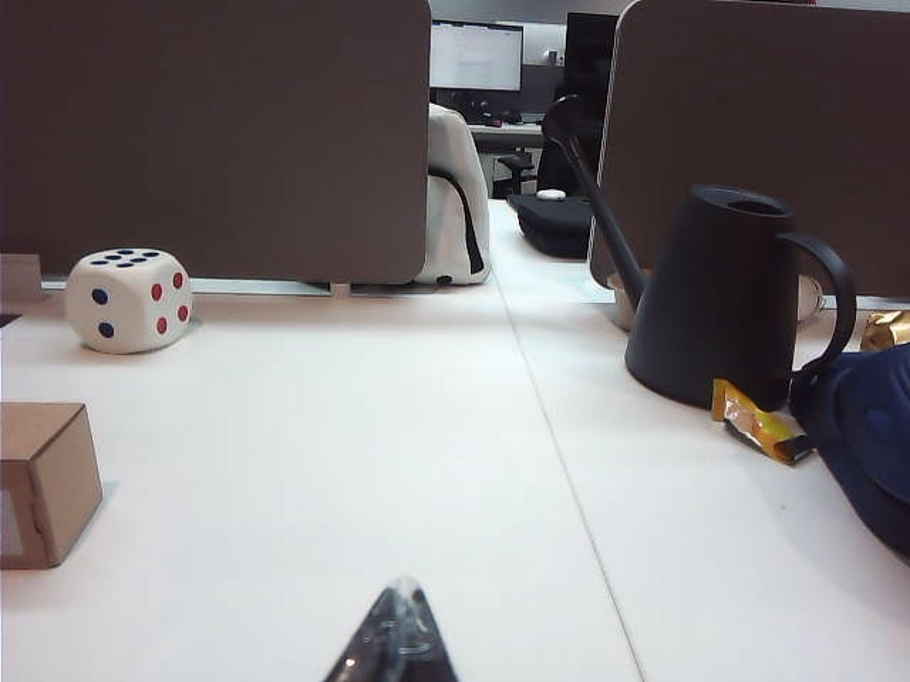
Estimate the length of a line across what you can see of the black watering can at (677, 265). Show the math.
Physical size: about 17.5 cm
Endpoints: (627, 365), (718, 187)
Apparent size = sqrt((718 - 627)^2 + (365 - 187)^2) = 200 px
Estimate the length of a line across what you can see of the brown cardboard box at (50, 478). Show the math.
Physical size: about 8.8 cm
Endpoints: (50, 404), (50, 566)
Apparent size = 566 - 404 = 162 px
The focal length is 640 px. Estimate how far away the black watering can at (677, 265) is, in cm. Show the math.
Distance = focal length * physical size / apparent size = 640 * 17.5 / 200 = 56.0 cm
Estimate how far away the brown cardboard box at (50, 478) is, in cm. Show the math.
Distance = focal length * physical size / apparent size = 640 * 8.8 / 162 = 34.8 cm
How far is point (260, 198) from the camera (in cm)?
71.8
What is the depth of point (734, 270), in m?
0.513
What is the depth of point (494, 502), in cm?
41.2
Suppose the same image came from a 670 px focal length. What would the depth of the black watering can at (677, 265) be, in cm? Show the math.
Distance = focal length * physical size / apparent size = 670 * 17.5 / 200 = 58.6 cm
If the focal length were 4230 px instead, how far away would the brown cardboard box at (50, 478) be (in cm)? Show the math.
Distance = focal length * physical size / apparent size = 4230 * 8.8 / 162 = 229.8 cm
